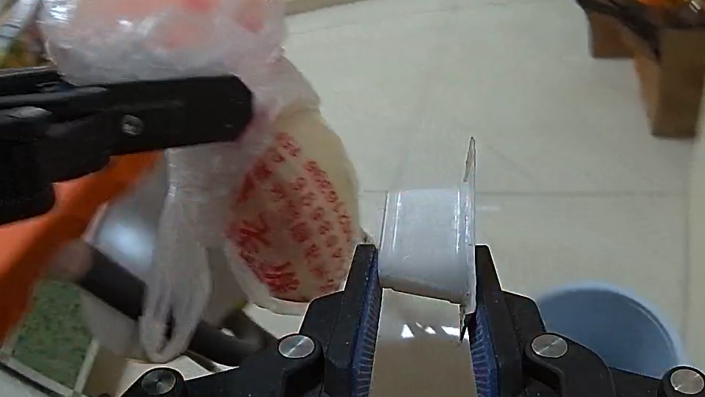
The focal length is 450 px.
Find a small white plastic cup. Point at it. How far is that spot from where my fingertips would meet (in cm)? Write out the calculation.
Where the fingertips would meet: pixel (420, 269), depth ≈ 12.9 cm
Small white plastic cup: pixel (427, 240), depth ≈ 11.0 cm
Forward = object depth - fingertip depth = 11.0 - 12.9 = -1.9 cm
Right of the fingertips ≈ 0.1 cm
Down from the fingertips ≈ -1.3 cm
Straight-line distance = sqrt(forward^2 + right^2 + down^2) = sqrt((-1.9)^2 + 0.1^2 + (-1.3)^2) = 2.3 cm
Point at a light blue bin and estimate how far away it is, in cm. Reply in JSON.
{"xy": [608, 336], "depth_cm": 56.9}
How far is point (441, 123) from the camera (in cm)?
116.2
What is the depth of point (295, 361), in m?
0.07
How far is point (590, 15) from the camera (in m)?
1.08
